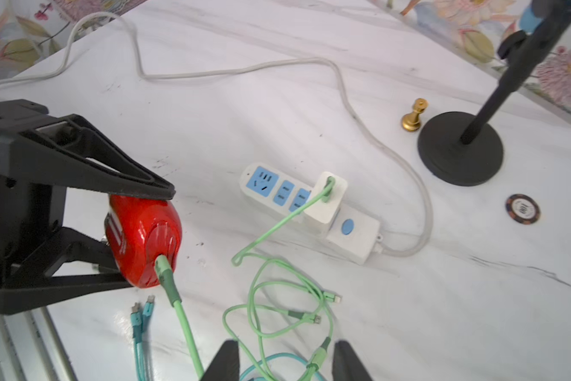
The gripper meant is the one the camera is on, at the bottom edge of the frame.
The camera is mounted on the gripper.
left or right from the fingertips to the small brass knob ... Right
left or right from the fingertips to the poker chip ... Right
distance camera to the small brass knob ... 42.6 cm
